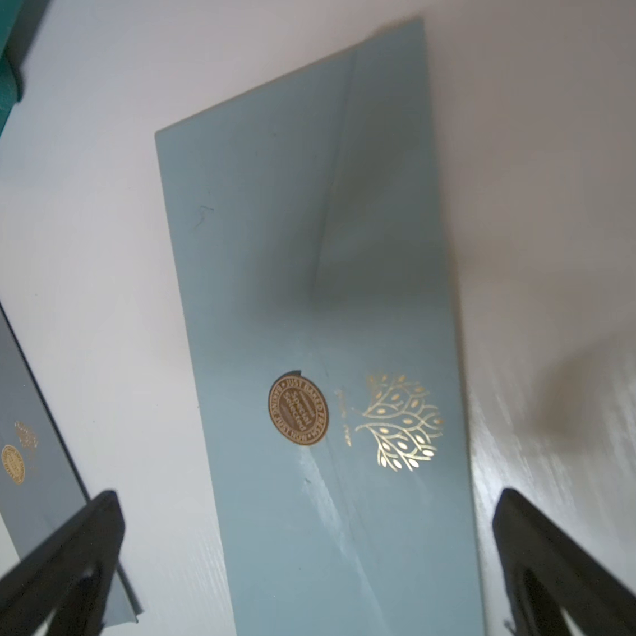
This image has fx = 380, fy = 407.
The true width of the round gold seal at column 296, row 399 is 3 cm.
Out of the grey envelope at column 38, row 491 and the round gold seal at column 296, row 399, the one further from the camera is the grey envelope.
